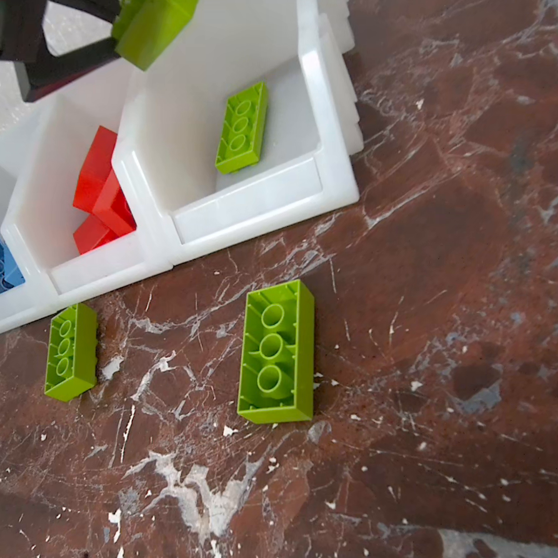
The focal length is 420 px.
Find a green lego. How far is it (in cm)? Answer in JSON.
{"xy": [276, 347], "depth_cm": 21.6}
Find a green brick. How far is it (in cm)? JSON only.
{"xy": [72, 327], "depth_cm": 32.4}
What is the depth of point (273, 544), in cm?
19.5
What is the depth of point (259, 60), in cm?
32.5
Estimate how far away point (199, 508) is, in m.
0.224
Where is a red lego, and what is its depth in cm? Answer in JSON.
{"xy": [97, 165], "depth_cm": 32.4}
